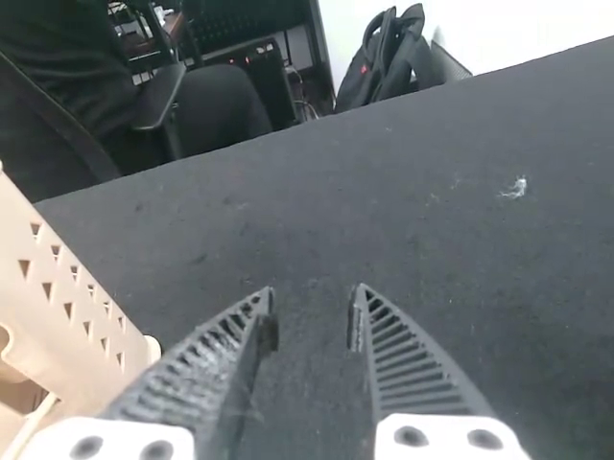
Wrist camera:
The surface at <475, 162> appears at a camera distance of 33 cm.
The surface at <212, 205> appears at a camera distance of 37 cm.
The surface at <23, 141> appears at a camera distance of 64 cm.
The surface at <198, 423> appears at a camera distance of 8 cm.
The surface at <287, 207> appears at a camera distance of 35 cm.
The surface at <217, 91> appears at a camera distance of 85 cm.
